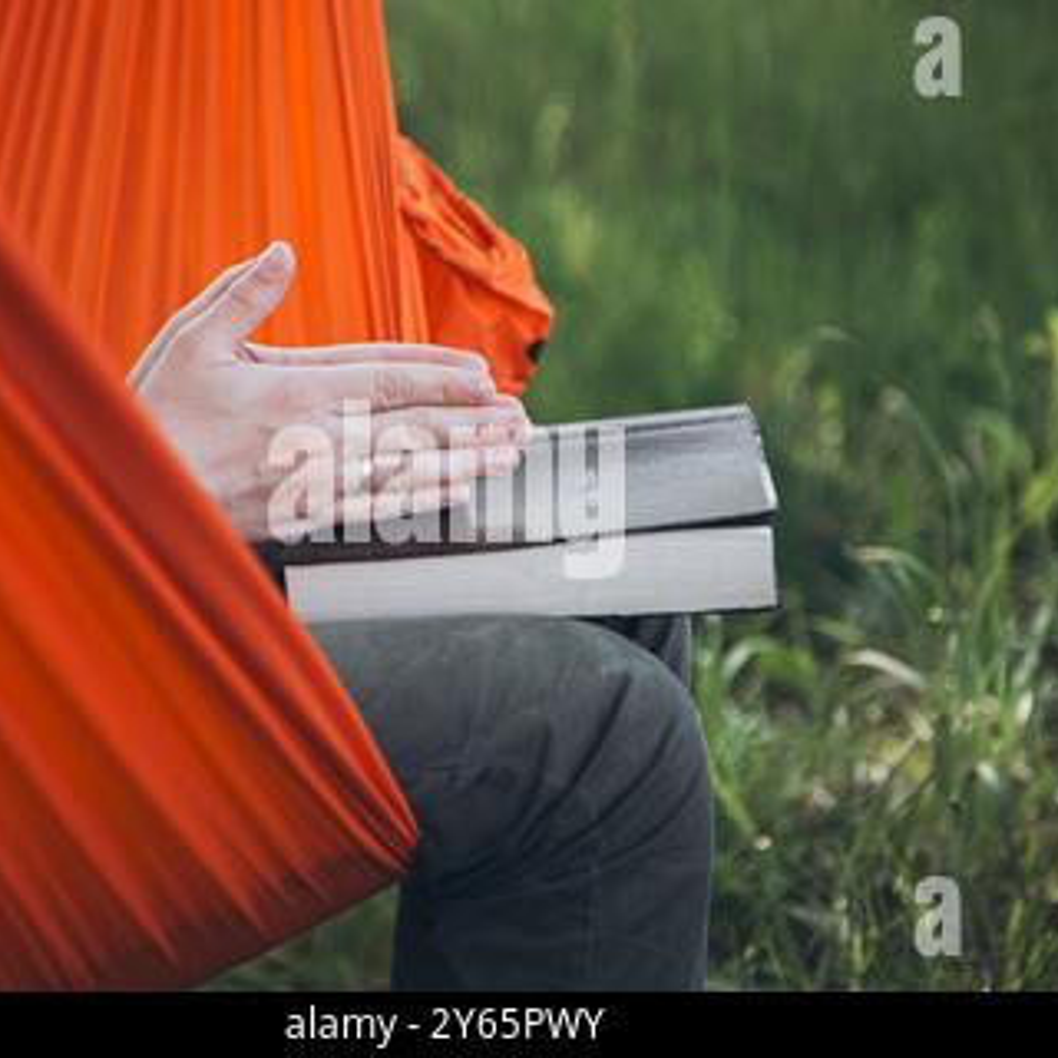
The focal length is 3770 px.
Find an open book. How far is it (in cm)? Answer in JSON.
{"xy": [570, 533], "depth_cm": 158.9}
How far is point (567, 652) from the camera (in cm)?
155.6
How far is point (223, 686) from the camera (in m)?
1.472
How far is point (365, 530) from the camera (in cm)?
158.1
